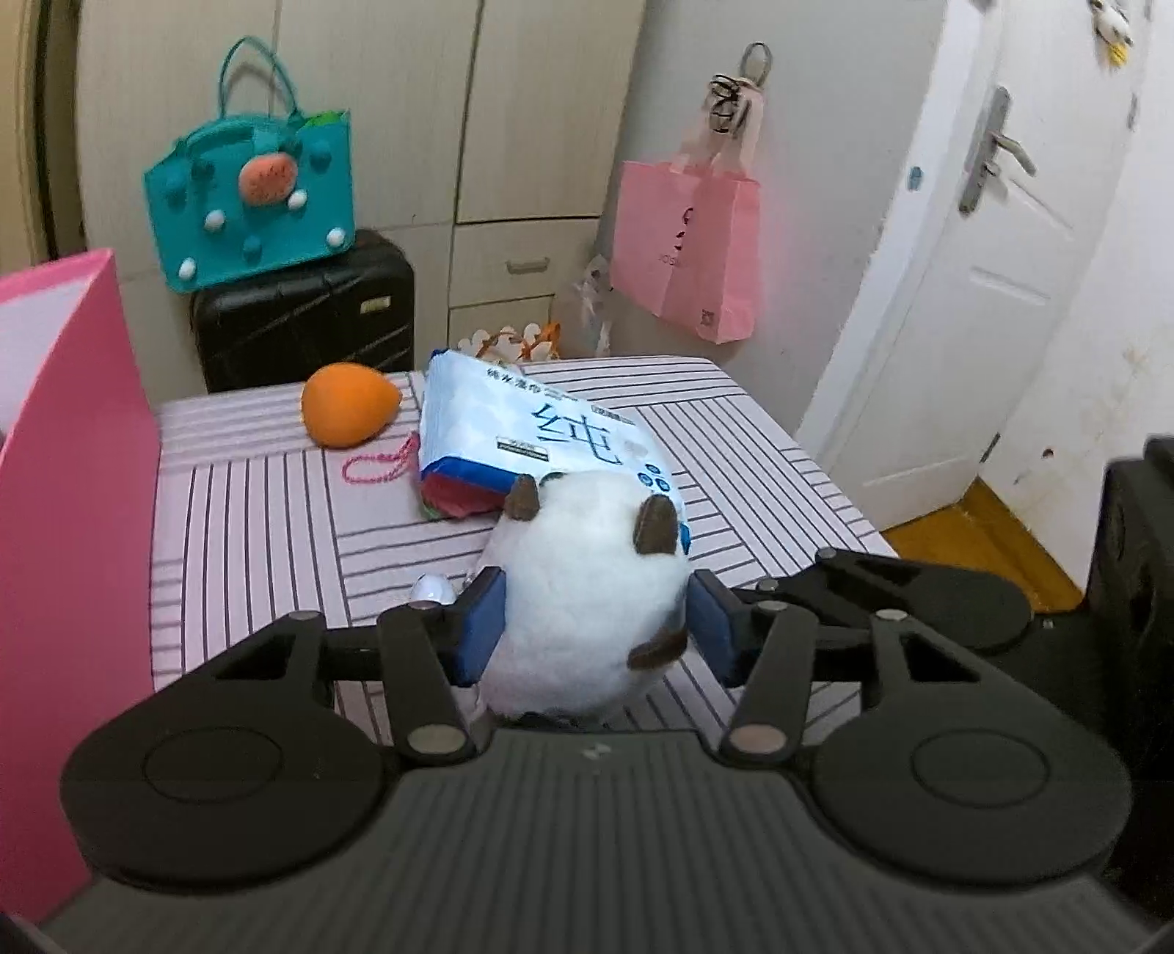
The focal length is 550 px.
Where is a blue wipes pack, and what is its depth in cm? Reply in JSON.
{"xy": [544, 441], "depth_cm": 21.9}
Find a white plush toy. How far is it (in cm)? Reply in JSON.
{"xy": [588, 558], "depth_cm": 14.2}
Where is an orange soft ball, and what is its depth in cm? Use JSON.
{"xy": [349, 412], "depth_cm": 23.8}
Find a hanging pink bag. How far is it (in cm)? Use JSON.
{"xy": [683, 250], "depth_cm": 84.3}
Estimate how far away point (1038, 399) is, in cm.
113.6
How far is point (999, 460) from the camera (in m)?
1.287
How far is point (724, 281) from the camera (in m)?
0.770
